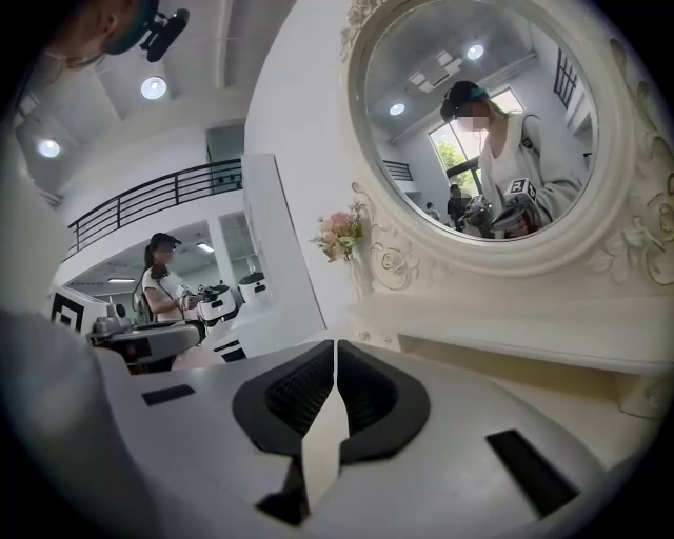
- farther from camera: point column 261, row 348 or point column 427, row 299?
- Point column 261, row 348.
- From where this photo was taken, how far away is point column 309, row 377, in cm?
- Roughly 7.3 cm.
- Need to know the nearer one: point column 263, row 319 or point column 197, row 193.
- Point column 263, row 319.
